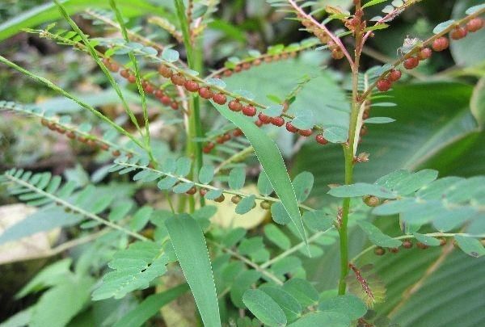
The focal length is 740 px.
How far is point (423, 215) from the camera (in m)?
0.141
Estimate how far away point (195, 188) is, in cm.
19.4
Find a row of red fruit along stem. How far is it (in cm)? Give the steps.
Position in the image: (428, 52)
Opposite edges: (377, 86), (482, 18)
Apparent span = sqrt((482 - 377)**2 + (86 - 18)**2) = 125 px
Physical span ~ 2.8 cm
Depth = focal length * physical span / apparent span = 740 * 2.8 / 125 = 16.6 cm
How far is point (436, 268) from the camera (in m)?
0.231
